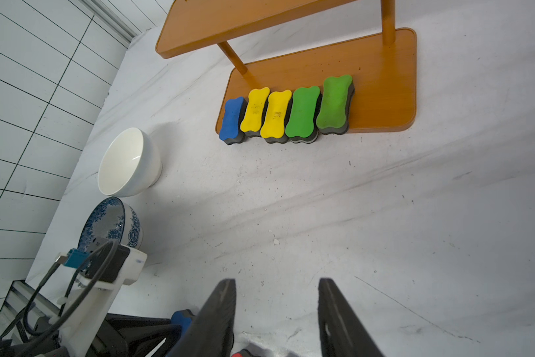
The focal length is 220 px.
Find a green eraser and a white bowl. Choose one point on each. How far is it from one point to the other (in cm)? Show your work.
Green eraser: at (338, 85), depth ≈ 28.1 cm
White bowl: at (138, 176), depth ≈ 36.6 cm
Difference in the image plane ≈ 32.6 cm
Depth difference = 36.6 − 28.1 = 8.5 cm
Distance = √(difference in the image plane² + depth difference²) = √(32.6² + 8.5²) = 33.7 cm
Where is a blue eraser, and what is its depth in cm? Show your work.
Position in the image: (230, 133)
Edge pixels: (231, 144), (233, 99)
Span in pixels = √((233 − 231)² + (144 − 99)²) = 45 px
True span ≈ 7.1 cm
Distance from the camera = focal length × true span / span in pixels = 220 × 7.1 / 45 = 34.7 cm
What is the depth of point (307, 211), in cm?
27.4
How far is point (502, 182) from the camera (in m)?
0.203
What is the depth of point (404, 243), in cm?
21.9
